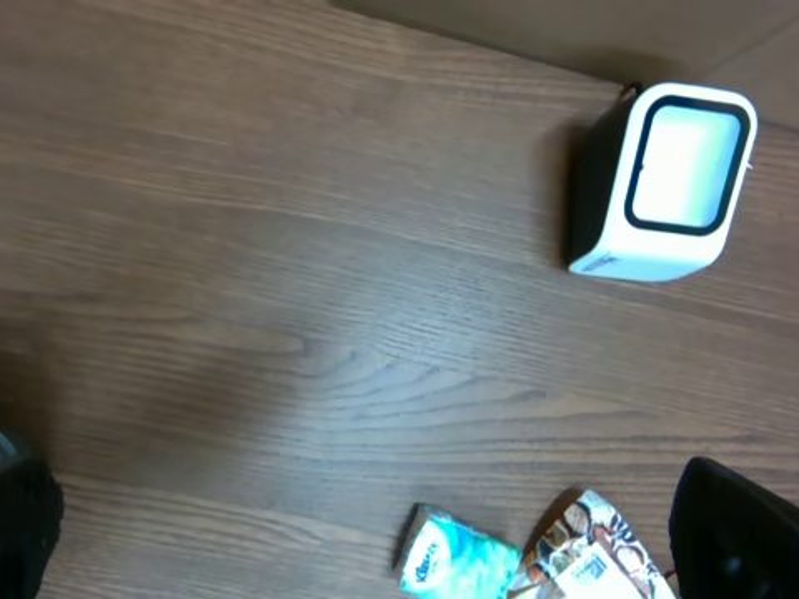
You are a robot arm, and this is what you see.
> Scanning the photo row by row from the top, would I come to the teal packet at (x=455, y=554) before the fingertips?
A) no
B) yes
A) no
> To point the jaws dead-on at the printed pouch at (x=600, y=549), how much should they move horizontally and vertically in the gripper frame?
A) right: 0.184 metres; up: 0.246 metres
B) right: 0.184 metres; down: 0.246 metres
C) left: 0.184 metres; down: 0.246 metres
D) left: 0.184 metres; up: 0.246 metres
B) right: 0.184 metres; down: 0.246 metres
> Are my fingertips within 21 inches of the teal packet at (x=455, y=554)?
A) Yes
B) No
A) Yes
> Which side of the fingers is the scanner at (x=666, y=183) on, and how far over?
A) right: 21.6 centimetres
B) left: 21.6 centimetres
A) right: 21.6 centimetres
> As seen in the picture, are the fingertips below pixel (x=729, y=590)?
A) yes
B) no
B) no
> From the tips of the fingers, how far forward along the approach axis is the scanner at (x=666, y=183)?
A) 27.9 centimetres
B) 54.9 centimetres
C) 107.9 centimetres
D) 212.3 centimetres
A) 27.9 centimetres
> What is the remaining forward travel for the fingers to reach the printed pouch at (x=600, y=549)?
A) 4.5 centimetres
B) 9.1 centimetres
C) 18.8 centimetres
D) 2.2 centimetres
C) 18.8 centimetres
